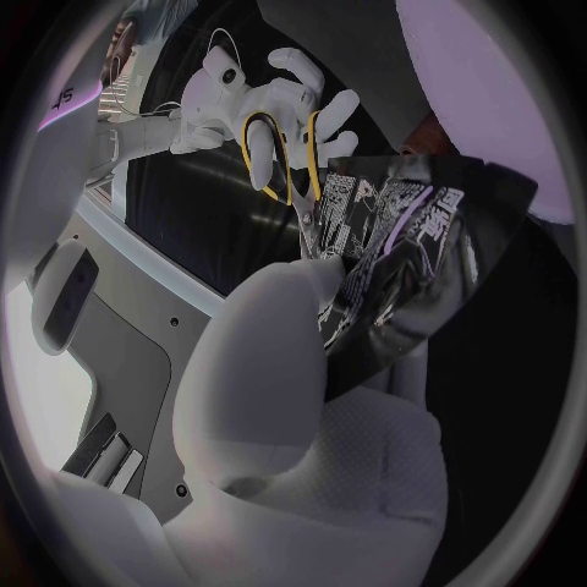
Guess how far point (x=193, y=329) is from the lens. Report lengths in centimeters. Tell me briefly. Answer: Estimated at 131 cm.
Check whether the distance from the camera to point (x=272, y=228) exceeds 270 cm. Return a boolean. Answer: false
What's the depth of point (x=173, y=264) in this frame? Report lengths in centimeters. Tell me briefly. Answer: The depth is 143 cm.
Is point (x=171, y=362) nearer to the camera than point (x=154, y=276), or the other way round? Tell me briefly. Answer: Point (x=171, y=362) is in front.
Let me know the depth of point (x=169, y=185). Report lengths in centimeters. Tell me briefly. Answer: It's about 105 cm away.
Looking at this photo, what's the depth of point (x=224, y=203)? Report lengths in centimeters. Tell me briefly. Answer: Point (x=224, y=203) sits about 116 cm away.
